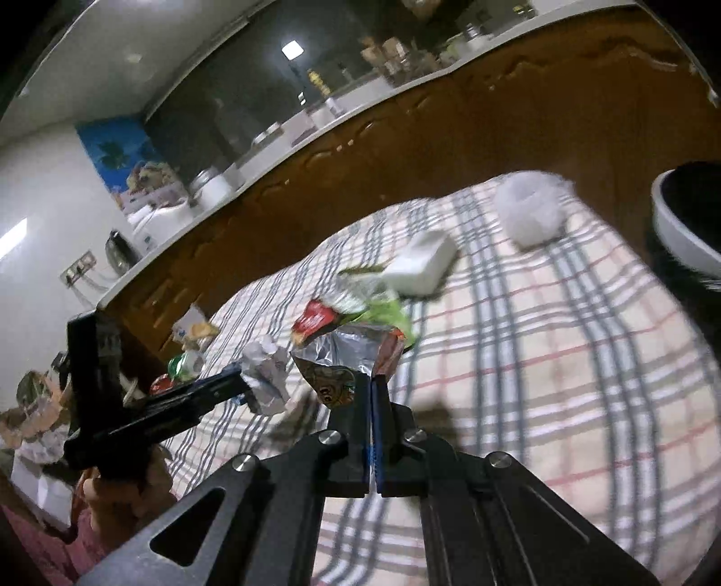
Straight-line distance, the white box near (421,266) to pixel (408,185): 1356 mm.
The distance between the lens and the white box near (421,266) is 256 mm.
Of pixel (227,413) and pixel (389,454), nearest the camera position is pixel (389,454).
